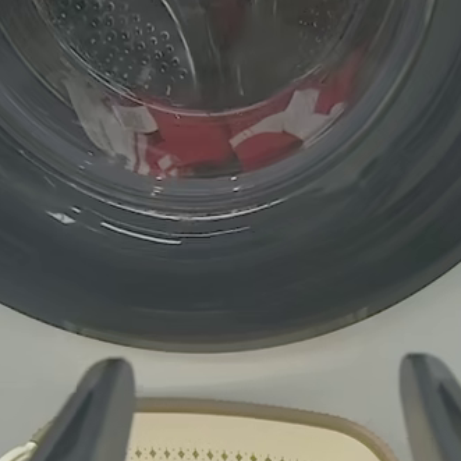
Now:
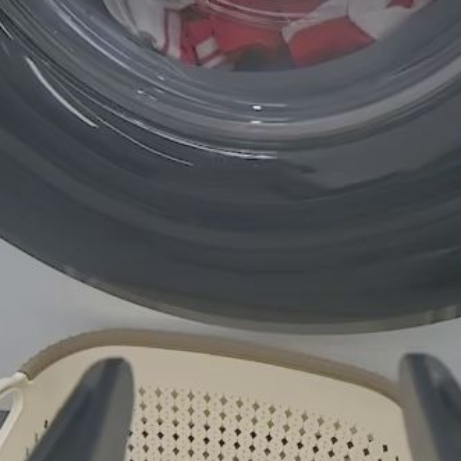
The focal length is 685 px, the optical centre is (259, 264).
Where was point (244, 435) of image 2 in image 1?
out of view
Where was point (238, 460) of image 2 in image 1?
out of view
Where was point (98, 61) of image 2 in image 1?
[83, 177]
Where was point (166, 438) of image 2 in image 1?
out of view
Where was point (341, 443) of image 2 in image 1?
out of view
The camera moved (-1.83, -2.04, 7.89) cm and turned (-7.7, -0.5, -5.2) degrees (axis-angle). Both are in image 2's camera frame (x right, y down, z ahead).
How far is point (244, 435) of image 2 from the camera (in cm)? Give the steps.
Same point in image 1: out of view, so can't triangulate
Estimated depth ≈ 46.8 cm
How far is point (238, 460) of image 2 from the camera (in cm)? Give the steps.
Same point in image 1: out of view, so can't triangulate
Estimated depth ≈ 48.6 cm
